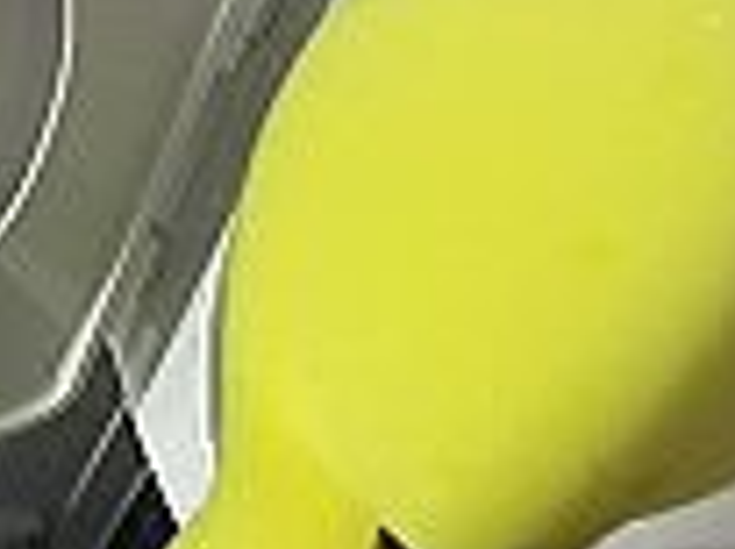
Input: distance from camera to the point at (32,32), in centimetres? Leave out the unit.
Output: 23.3
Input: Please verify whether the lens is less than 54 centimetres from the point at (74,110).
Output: Yes.
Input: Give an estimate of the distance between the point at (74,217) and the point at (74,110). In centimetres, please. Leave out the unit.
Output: 5.0
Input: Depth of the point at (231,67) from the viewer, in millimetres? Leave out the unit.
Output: 290
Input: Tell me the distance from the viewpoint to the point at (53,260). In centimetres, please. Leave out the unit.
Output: 27.7
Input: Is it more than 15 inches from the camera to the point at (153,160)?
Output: No.
